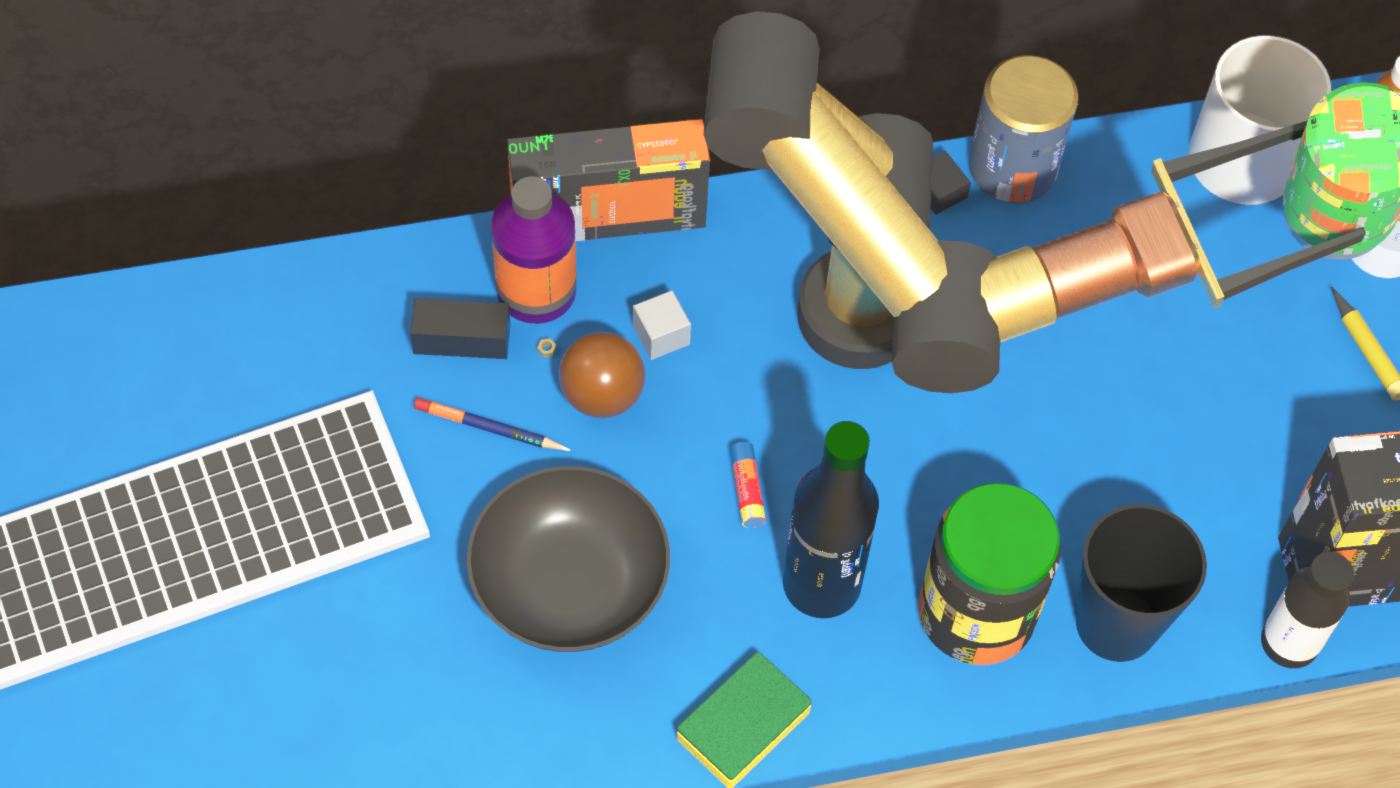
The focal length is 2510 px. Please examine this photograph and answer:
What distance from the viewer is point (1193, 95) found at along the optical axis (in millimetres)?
2735

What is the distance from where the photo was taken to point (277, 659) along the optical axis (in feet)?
6.073

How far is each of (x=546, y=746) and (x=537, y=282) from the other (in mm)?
360

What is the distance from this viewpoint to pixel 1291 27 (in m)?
2.657

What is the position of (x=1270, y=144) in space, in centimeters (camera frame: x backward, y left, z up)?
(-179.5, -40.7, 17.8)

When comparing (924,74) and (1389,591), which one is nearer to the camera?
(1389,591)

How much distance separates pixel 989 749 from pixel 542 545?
366 millimetres

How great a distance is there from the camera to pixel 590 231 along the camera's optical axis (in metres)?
2.021

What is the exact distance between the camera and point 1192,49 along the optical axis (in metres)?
2.655

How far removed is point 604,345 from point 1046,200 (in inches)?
16.05

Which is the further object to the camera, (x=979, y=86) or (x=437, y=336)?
(x=979, y=86)

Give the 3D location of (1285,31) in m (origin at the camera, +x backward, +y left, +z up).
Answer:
(-2.661, -0.620, 0.384)

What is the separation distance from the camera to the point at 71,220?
2509 mm

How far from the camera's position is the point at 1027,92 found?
1981mm

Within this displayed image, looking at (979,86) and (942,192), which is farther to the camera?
(979,86)

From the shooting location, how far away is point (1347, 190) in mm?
1714

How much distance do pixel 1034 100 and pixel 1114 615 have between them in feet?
1.429

